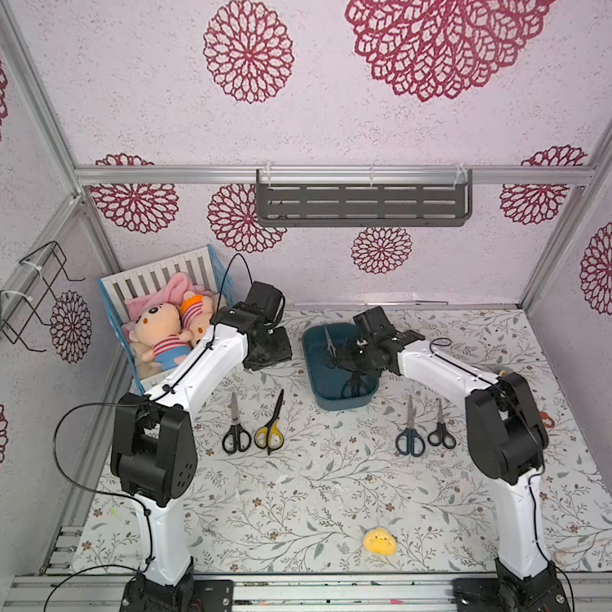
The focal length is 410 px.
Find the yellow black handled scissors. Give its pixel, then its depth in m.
(270, 436), 0.967 m
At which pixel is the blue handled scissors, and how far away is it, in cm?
(409, 441), 96.2 cm
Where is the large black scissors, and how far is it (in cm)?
(237, 438), 96.8 cm
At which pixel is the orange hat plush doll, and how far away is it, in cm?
(196, 311), 104.2 cm
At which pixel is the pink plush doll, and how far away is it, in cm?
(153, 321), 98.5 cm
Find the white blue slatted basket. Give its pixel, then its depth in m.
(158, 310), 0.995 m
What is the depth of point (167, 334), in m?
0.98
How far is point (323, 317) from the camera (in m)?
1.22
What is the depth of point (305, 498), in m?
0.88
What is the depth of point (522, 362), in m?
1.12
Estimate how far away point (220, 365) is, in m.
0.60
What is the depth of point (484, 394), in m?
0.57
